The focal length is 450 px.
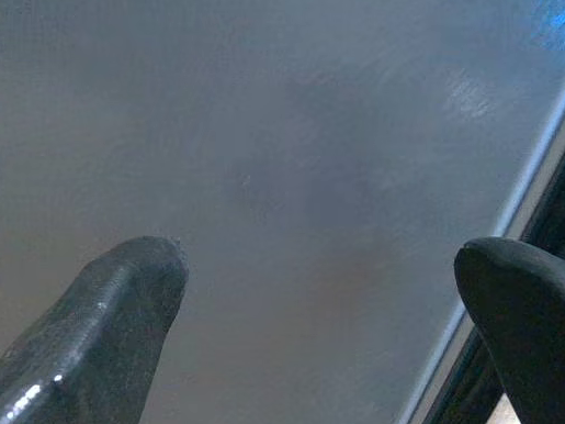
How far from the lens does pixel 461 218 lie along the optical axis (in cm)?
14.3

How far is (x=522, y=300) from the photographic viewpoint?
0.076 meters

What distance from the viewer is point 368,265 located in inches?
5.95

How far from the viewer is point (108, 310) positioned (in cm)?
6.5

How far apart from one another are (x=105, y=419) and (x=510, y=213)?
128mm

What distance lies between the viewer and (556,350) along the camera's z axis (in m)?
0.068

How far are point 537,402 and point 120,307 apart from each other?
0.222 ft

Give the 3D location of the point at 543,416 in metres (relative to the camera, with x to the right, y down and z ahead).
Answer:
(0.041, 0.032, 0.070)

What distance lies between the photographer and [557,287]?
0.069 metres

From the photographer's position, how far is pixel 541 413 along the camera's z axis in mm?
71

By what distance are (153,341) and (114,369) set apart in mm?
14

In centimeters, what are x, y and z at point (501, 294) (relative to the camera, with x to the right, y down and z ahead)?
(4.1, 1.5, 8.3)

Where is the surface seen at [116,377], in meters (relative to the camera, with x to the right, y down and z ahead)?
(-0.025, 0.025, 0.068)

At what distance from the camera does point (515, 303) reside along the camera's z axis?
79mm

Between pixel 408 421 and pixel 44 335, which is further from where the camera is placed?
pixel 408 421

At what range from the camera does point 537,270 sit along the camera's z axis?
0.244ft

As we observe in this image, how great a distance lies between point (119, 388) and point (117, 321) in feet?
0.036

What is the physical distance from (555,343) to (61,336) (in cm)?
7.2

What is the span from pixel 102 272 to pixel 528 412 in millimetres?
73

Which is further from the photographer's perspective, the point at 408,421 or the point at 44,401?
the point at 408,421
